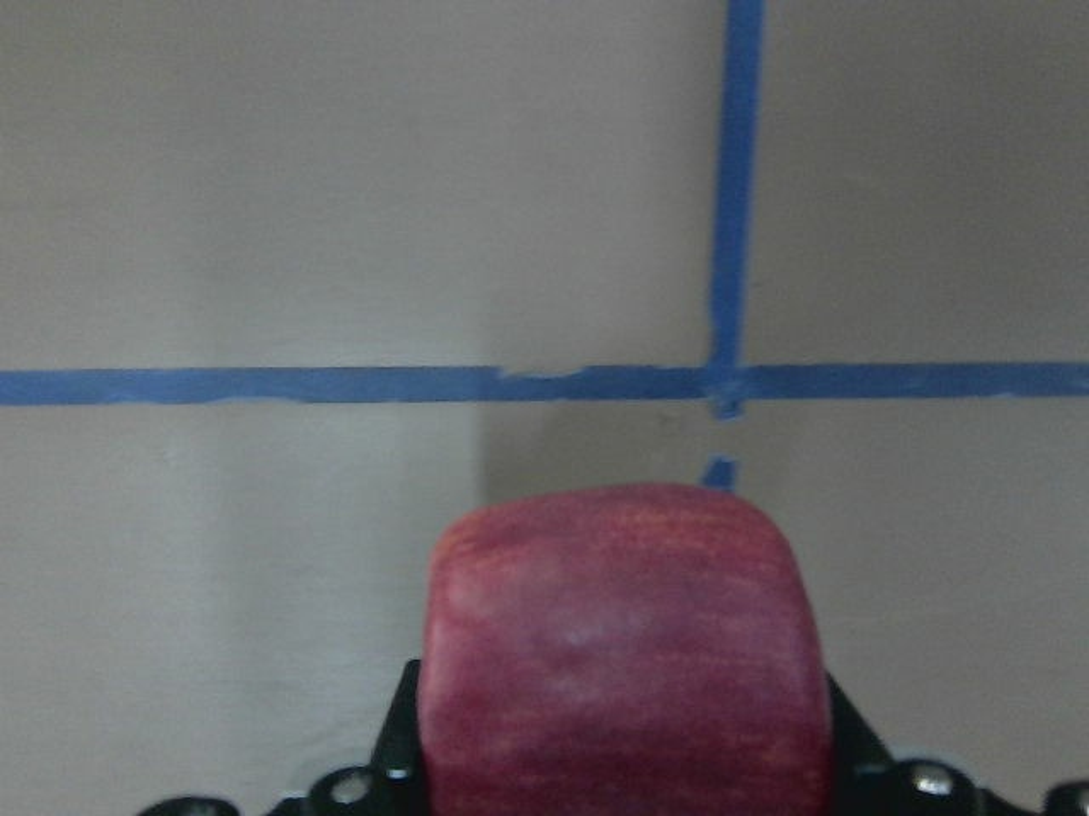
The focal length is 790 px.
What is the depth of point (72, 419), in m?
0.225
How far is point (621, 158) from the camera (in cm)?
21.6
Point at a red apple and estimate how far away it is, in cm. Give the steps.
Position in the image: (621, 653)
Edges: (424, 650), (819, 650)
Size in pixels = 819 - 424 = 395 px
Physical size ~ 7.1 cm
Depth = focal length * physical size / size in pixels = 790 * 7.1 / 395 = 14.2 cm
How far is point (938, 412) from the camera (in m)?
0.229
